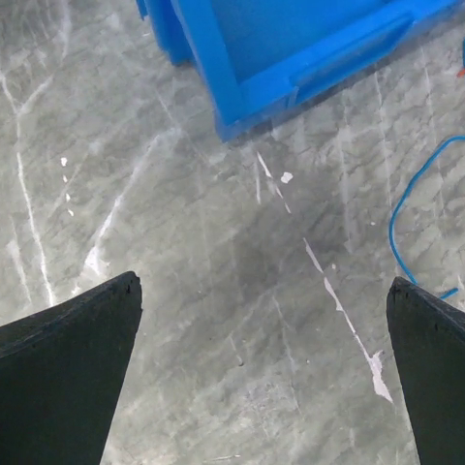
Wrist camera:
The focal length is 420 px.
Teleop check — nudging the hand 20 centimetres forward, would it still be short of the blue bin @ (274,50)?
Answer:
no
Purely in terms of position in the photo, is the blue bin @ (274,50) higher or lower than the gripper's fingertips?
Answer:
higher
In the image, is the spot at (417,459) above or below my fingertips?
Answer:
below
